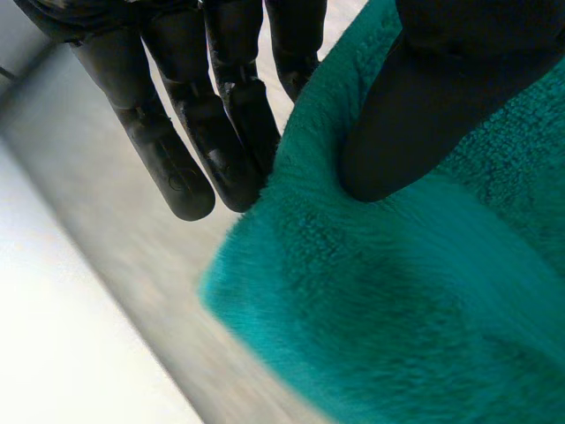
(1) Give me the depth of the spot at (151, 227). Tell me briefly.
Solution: Somewhere near 74.7cm.
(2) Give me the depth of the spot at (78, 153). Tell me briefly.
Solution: Somewhere near 91.6cm.
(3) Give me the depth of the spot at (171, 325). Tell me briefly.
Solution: Somewhere near 66.0cm.
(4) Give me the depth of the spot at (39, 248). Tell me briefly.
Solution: Somewhere near 78.0cm.
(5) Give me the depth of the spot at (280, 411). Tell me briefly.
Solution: Somewhere near 53.8cm.
